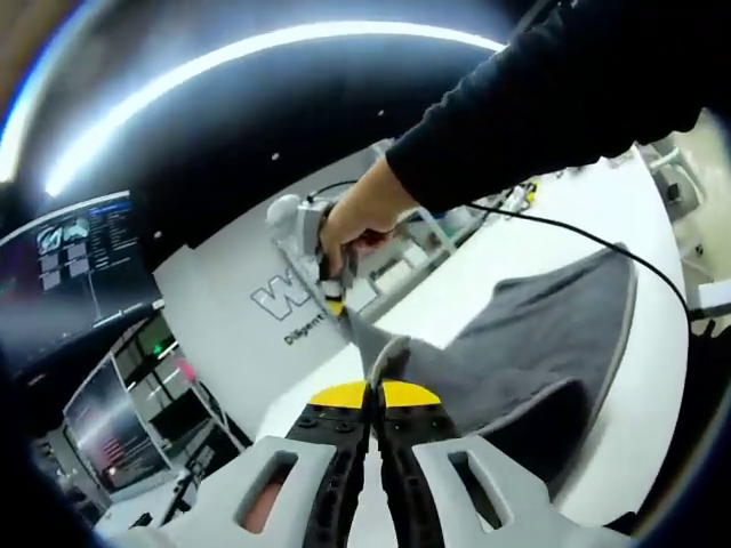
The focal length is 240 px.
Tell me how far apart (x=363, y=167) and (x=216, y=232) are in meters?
2.263

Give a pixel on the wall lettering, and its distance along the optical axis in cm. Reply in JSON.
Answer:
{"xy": [280, 303], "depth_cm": 264.3}

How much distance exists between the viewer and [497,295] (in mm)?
462

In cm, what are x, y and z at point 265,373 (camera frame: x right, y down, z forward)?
(-111.8, 107.8, 230.1)

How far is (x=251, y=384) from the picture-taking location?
7.267 feet

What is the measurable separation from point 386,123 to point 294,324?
3.163m

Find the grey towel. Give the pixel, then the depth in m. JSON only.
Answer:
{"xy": [537, 343], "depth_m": 0.244}

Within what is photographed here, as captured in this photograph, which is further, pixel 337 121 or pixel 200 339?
pixel 337 121

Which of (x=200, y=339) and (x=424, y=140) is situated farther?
(x=200, y=339)

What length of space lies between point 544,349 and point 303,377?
8.781ft

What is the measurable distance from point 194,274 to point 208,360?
0.983 m

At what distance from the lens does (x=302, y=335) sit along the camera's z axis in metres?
2.618

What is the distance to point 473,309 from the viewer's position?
51.5cm

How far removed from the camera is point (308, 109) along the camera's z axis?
86.17 inches

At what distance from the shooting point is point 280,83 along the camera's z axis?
66.38 inches

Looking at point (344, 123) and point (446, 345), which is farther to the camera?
point (344, 123)

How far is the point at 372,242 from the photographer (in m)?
0.295

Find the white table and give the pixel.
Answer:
(650, 228)

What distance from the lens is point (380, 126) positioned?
10.547ft

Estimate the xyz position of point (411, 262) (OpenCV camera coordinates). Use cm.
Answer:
(49.3, -13.7, 281.8)
